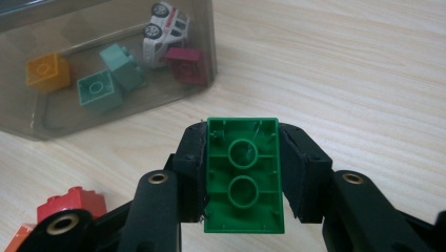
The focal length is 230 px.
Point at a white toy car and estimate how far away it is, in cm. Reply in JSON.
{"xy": [164, 28], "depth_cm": 14.6}
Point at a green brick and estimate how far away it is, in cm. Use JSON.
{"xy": [242, 174], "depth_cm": 9.0}
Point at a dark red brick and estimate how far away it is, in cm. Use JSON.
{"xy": [187, 63], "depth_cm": 18.3}
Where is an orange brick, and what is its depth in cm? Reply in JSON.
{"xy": [49, 71], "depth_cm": 14.6}
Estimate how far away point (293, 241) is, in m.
0.161
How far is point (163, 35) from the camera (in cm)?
15.1
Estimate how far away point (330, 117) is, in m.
0.200
